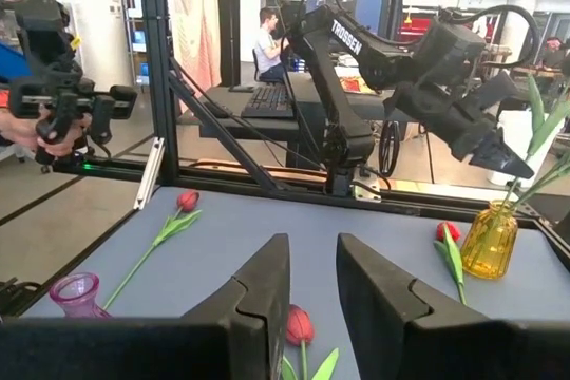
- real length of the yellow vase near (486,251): 11.6cm
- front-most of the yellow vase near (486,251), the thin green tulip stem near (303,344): the thin green tulip stem
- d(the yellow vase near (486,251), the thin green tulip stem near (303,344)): 31.3cm
